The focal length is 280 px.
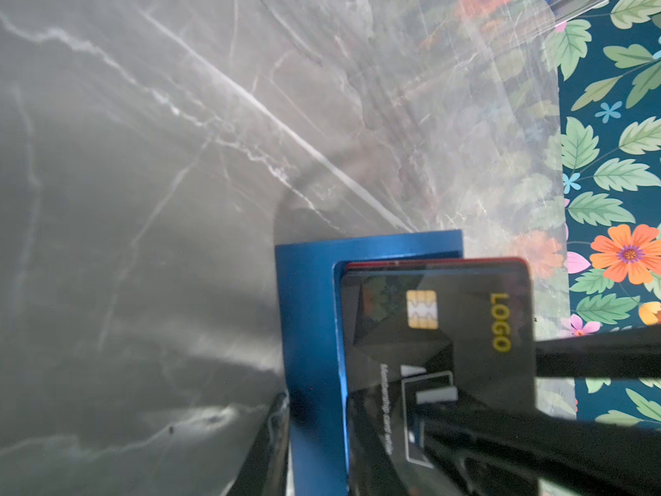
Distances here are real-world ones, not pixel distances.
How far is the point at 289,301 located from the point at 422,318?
4.2cm

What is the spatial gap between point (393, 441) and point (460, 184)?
0.525 ft

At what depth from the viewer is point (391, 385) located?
3.37 inches

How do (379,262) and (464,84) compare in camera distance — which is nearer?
(379,262)

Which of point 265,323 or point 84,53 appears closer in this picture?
point 84,53

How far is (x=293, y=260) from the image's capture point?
9.2cm

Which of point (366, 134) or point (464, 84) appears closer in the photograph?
point (366, 134)

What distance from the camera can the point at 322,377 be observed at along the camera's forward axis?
0.087 meters

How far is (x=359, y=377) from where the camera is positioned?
0.292 ft

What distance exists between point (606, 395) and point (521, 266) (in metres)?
0.615

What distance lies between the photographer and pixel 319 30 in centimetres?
11.1

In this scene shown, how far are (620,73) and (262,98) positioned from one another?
1.911ft

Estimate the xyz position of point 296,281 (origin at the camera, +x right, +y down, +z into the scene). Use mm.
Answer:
(-11, 10, 91)

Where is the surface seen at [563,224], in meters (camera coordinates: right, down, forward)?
(0.342, -0.033, 0.418)

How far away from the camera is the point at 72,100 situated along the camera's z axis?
2.41 inches

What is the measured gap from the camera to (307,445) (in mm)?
91

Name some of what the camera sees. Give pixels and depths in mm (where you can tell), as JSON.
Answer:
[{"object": "glossy black card", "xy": [438, 342], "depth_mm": 81}, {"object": "red card", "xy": [431, 263]}]

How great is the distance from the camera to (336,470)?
0.084 m
